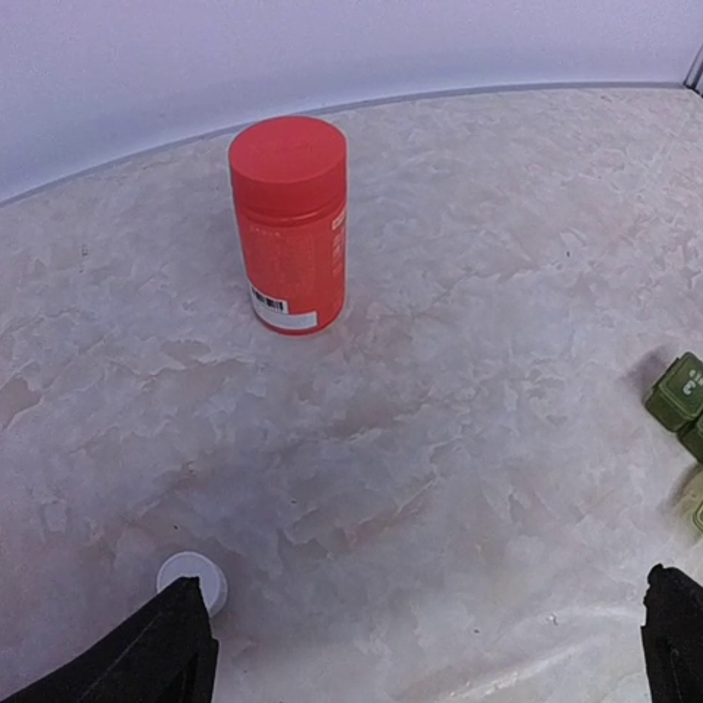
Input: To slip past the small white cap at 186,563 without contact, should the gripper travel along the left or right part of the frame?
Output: right
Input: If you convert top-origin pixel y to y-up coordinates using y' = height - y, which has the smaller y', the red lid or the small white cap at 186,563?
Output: the small white cap
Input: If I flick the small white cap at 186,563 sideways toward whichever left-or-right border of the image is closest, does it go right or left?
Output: left
